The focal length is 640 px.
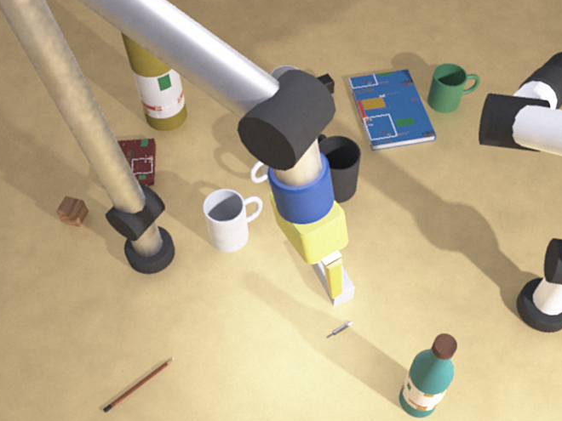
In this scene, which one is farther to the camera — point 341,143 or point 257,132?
point 341,143

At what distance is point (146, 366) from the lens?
1.06 metres

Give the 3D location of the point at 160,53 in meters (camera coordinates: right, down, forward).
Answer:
(-0.115, -0.151, 0.613)

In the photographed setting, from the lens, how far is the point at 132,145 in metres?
1.29

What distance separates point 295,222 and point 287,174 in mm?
72

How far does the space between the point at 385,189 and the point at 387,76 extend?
0.29 meters

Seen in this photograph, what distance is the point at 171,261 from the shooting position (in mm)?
1165

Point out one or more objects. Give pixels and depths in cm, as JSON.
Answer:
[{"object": "bottle", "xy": [428, 378], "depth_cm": 88.0}, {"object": "block", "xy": [72, 211], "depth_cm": 119.2}, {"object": "book", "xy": [391, 110], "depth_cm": 134.6}, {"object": "mug", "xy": [449, 95], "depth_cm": 131.5}]

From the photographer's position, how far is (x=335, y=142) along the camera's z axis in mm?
1208

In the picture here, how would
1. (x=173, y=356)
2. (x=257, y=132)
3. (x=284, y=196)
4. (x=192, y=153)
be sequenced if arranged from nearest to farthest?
(x=257, y=132) → (x=284, y=196) → (x=173, y=356) → (x=192, y=153)

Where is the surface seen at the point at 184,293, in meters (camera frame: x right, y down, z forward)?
(-0.171, 0.148, 1.135)

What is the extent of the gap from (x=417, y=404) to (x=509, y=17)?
100.3cm

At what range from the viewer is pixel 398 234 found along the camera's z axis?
1.19 meters

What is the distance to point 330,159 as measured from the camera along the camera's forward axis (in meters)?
1.25

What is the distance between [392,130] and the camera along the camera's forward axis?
1.31 metres

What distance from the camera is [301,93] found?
59.3cm

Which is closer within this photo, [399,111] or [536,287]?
[536,287]

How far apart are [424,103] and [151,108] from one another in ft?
1.89
